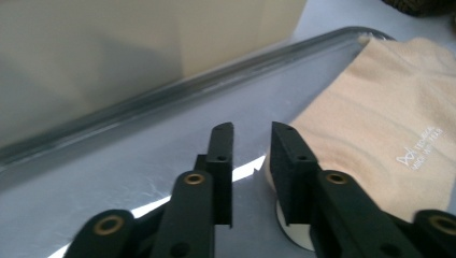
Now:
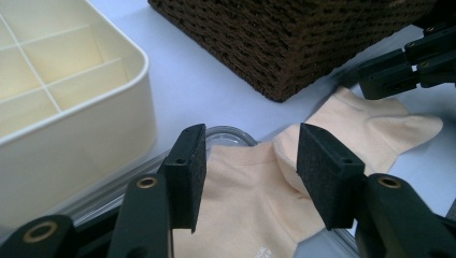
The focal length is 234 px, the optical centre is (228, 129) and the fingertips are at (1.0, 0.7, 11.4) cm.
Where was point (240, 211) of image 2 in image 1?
[400, 93]
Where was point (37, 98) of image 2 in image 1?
out of view
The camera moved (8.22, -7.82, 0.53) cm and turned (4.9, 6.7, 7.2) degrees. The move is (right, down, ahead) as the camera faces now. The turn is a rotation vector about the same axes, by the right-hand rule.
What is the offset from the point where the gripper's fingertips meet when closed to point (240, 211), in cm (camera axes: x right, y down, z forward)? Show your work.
In image 1: (400, 93)
Lens distortion: small
Corrected for the turn = (400, 93) rotated by (-4.9, -6.7, -7.2) degrees = (355, 97)
Parallax in x = 355 - 240 = 115 px
Pixels from centre = 355 - 228 = 127 px
Depth = (focal length * move right - pixels from centre * move ahead) / parallax = (234 * 8.22 - 127 * 0.53) / 115 = (1923.48 - 67.31) / 115 = 1856.17 / 115 = 16.1 cm
Right of the camera = (x - centre x) * depth / focal length = (240 - 228) * 16.1 / 234 = 0.8 cm
Down from the camera = (y - centre y) * depth / focal length = (211 - 129) * 16.1 / 234 = 5.6 cm
Offset = (right, down, depth) - fingertips = (0.8, 5.6, 16.1) - (1.0, 0.7, 11.4) = (-0.2, 4.9, 4.7) cm
Between the fingers? no
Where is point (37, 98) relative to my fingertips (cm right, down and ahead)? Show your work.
In image 1: out of view, so can't triangulate
Estimated depth ≈ 16.2 cm
Right of the camera ≈ -13.4 cm
Down from the camera ≈ -2.2 cm
Offset = (right, down, depth) - fingertips = (-13.4, -2.2, 16.2) - (1.0, 0.7, 11.4) = (-14.4, -2.9, 4.8) cm
Between the fingers? no
